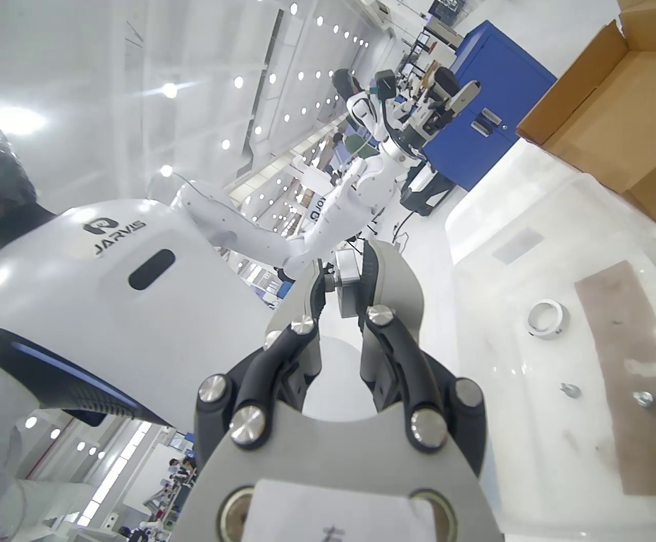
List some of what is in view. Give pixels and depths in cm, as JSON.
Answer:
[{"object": "small silver metal cylinder", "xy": [349, 292], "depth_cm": 12.4}]

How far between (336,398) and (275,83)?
268.92 inches

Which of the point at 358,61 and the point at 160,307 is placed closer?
the point at 160,307

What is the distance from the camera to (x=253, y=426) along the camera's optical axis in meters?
0.057

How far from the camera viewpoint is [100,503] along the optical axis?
400.1 centimetres

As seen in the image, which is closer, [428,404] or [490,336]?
[428,404]

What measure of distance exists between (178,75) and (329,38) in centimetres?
438.1

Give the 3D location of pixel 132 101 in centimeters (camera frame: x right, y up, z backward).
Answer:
(-289.9, 224.3, -318.4)

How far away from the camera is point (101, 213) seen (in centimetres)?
29.6

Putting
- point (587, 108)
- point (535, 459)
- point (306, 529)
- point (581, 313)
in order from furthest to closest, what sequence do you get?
point (587, 108), point (581, 313), point (535, 459), point (306, 529)

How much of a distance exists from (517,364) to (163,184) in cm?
558.7

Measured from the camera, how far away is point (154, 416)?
286 mm

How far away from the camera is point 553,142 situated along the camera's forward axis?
44.5cm

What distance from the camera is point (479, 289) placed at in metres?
0.371

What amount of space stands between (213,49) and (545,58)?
4.541m

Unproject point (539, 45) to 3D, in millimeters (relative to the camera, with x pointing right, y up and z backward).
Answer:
(1883, 2019, -2134)

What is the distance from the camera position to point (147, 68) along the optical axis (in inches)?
122.15

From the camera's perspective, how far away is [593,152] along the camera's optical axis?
357 millimetres
